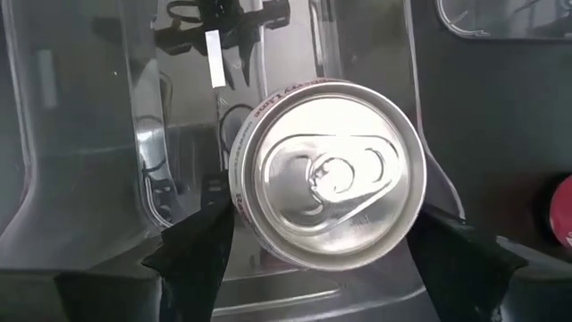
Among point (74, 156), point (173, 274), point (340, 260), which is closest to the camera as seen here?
point (173, 274)

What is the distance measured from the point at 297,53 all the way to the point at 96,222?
185mm

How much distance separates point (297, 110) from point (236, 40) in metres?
0.146

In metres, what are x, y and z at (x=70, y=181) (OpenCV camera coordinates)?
(-0.152, 0.013, 0.199)

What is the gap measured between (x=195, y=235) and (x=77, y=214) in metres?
0.178

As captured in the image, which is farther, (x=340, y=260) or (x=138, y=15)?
(x=138, y=15)

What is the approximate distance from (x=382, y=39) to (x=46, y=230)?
0.276m

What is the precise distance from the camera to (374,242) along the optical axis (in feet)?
0.279

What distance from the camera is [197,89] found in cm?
20.4

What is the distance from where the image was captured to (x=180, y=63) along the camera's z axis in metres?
0.202

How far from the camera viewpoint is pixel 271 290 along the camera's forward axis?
0.695 feet

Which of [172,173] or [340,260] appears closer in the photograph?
[340,260]

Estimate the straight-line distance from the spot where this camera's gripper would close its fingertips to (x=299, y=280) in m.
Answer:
0.125

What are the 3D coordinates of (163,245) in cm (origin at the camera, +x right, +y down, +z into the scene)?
(-2.9, 1.9, 6.7)

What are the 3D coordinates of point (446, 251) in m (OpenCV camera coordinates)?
(0.044, 0.025, 0.080)

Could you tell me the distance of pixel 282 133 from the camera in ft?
0.276

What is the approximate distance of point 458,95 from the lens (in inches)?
8.67

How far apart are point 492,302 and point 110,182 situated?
0.219 metres

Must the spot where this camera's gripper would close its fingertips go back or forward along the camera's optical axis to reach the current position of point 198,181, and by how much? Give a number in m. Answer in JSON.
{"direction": "forward", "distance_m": 0.095}

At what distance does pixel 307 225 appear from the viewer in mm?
84

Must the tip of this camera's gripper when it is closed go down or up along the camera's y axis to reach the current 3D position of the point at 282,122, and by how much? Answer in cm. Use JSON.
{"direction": "up", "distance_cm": 3.0}

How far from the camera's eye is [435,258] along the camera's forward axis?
8.6cm

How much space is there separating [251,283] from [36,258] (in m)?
0.150

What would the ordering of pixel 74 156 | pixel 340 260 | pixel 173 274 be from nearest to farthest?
pixel 173 274, pixel 340 260, pixel 74 156

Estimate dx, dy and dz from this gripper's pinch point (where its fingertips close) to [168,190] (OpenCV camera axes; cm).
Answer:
(-9.5, 0.1, 9.3)

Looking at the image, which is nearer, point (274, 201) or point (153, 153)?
point (274, 201)

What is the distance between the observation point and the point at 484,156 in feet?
0.731
